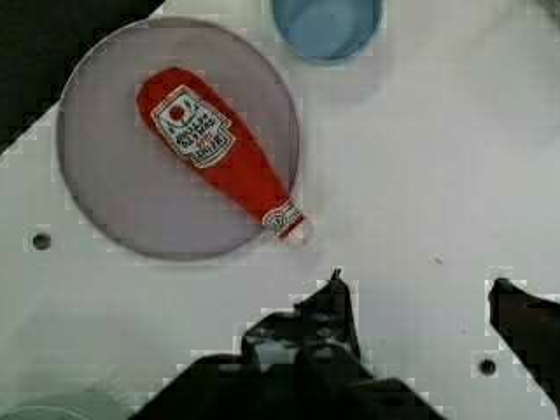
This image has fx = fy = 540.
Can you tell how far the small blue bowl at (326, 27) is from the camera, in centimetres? About 54.2 cm.
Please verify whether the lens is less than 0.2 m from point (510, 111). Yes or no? No.
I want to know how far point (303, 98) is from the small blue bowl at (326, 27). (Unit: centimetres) About 7.5 cm.
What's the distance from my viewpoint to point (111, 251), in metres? About 0.553 m.
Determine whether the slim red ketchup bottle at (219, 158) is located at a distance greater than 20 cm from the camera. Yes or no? Yes.
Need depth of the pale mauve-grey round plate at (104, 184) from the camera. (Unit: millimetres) About 537 mm.
